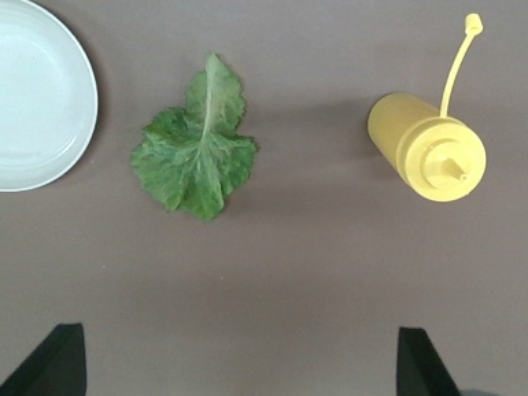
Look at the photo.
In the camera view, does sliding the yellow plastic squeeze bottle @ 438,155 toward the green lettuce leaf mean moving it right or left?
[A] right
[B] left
B

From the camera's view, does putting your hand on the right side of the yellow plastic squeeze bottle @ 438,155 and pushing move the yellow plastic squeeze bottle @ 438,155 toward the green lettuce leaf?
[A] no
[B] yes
B

